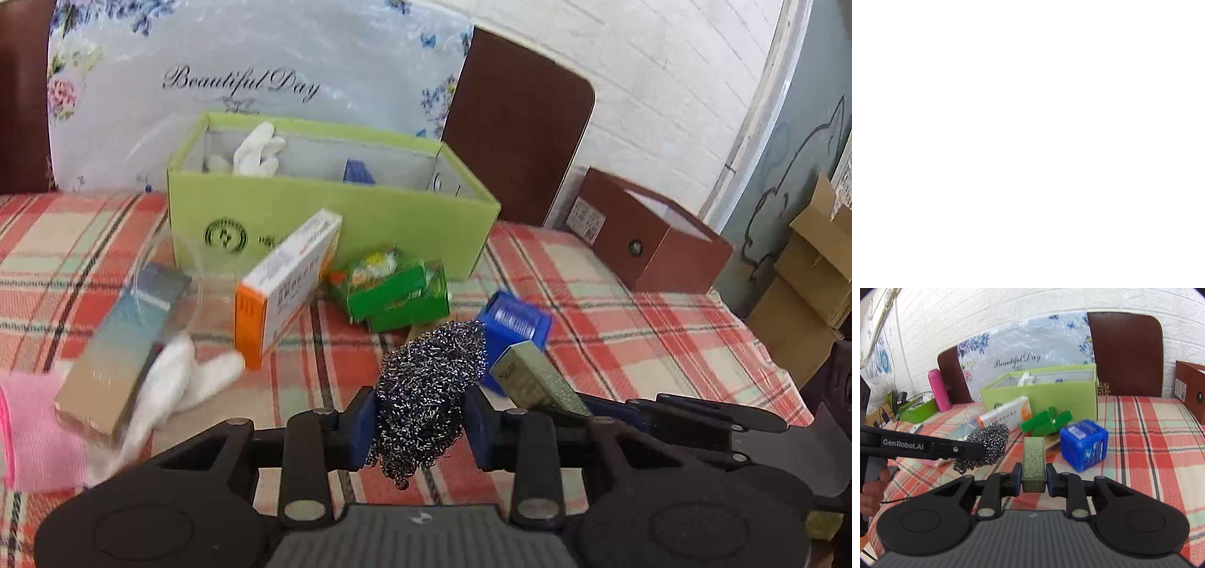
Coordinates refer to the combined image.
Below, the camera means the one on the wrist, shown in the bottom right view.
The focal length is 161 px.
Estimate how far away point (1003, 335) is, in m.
0.44
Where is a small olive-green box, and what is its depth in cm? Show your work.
Pixel: (1034, 462)
Edges: (1022, 465), (1045, 465)
Size in pixels = 1045 - 1022 = 23 px
Physical size ≈ 1.9 cm
Depth = focal length × physical size / size in pixels = 161 × 1.9 / 23 = 13.3 cm
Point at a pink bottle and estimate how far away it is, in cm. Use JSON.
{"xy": [939, 390], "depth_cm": 59.9}
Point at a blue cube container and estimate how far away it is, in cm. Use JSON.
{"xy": [1084, 444], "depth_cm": 20.3}
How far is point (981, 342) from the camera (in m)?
0.48
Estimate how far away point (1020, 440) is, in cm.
32.3
